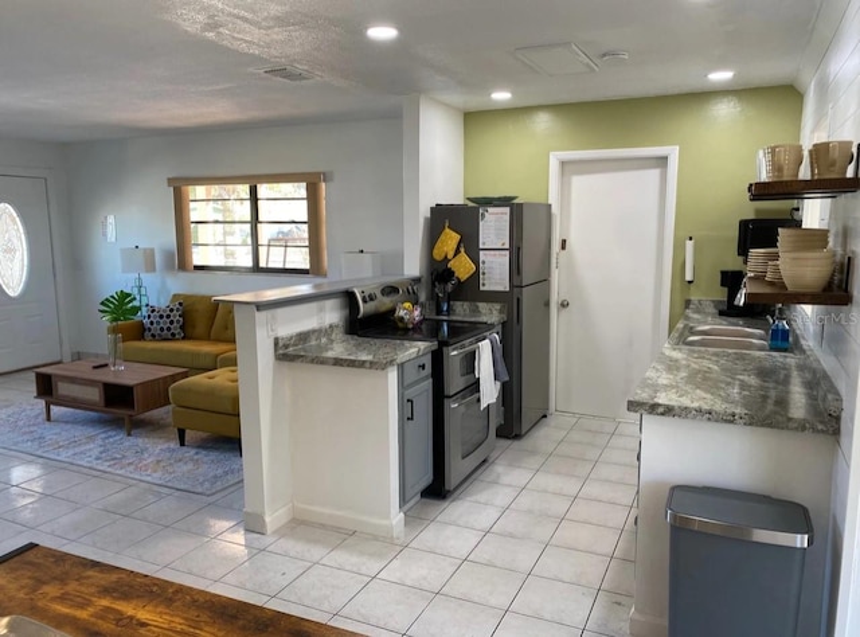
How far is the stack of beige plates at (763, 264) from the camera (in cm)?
267.2
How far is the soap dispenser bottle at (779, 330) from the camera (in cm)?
330.9
